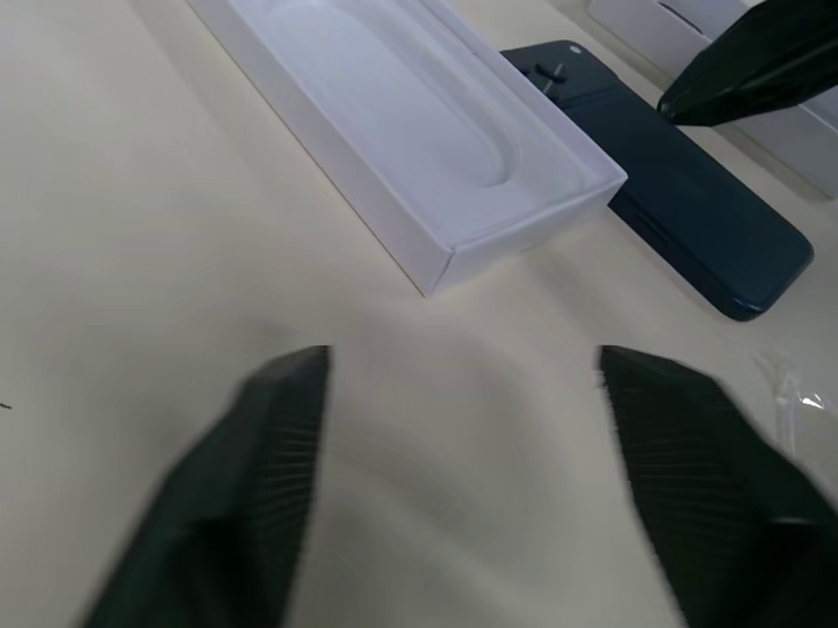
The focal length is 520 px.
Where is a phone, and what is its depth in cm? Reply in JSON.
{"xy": [740, 254], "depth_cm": 20.2}
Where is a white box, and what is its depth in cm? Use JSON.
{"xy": [464, 169], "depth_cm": 18.7}
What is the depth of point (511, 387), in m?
0.147
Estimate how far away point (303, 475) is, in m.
0.085
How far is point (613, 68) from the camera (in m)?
0.273
